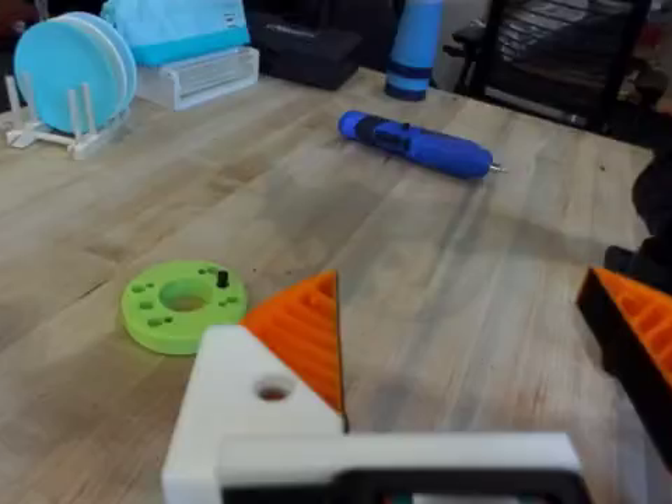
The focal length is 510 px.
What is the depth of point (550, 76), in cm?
161.8
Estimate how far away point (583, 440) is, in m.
0.36
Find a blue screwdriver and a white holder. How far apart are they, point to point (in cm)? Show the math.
Blue screwdriver: at (445, 153), depth ≈ 64.8 cm
White holder: at (31, 130), depth ≈ 56.9 cm
Offset across the image ≈ 47.9 cm
Depth offset = 64.8 − 56.9 = 7.9 cm
Straight-line distance = √(offset across the image² + depth offset²) = √(47.9² + 7.9²) = 48.5 cm
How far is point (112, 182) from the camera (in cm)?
53.4
